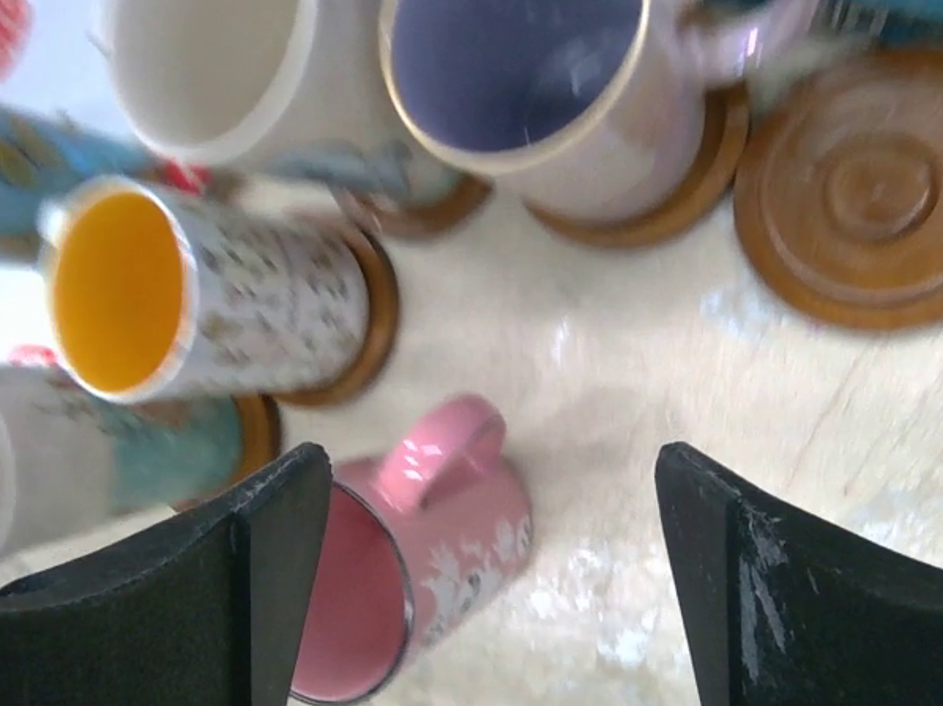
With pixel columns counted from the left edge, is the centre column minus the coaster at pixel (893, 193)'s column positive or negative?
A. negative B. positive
A.

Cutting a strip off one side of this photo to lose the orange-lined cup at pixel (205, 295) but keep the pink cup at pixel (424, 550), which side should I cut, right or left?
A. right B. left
B.

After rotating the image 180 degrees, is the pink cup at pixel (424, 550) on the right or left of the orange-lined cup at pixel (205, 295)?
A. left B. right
A.

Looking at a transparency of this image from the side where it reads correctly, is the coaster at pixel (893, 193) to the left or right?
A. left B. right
B.

